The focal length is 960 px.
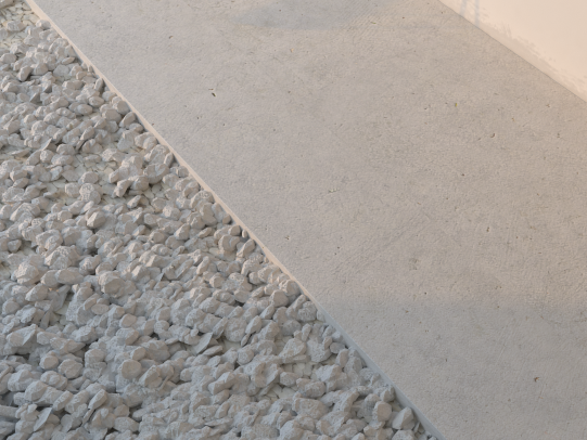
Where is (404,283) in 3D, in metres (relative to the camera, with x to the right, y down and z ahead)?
(0.27, 0.16, 2.33)

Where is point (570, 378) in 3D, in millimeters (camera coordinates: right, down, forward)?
(622, 356, 2098)

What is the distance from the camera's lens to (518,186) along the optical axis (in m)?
2.56

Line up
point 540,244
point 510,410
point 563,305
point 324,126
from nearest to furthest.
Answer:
point 510,410
point 563,305
point 540,244
point 324,126

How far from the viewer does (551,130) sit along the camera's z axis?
107 inches

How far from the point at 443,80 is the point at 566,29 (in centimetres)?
39

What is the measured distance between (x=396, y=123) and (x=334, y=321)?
0.76 m

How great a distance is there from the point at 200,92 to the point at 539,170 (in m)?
1.03

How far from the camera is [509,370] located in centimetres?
213

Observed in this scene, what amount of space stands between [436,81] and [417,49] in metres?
0.18

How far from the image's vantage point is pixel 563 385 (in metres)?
2.08

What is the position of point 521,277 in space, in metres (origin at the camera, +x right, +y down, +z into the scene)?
(0.56, 0.14, 2.33)

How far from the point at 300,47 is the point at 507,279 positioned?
1.13m

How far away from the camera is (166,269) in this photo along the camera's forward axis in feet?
8.00

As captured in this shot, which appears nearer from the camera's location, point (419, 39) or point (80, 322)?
point (80, 322)

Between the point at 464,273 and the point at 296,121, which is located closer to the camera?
the point at 464,273

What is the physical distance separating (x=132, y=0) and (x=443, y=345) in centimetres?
175

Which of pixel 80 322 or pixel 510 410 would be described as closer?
pixel 510 410

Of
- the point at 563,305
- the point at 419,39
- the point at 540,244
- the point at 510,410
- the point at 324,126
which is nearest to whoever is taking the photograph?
the point at 510,410

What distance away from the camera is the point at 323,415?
6.94 feet

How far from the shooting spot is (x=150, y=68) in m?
3.03

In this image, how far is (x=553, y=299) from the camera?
2268mm

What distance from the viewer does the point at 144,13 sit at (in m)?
3.25
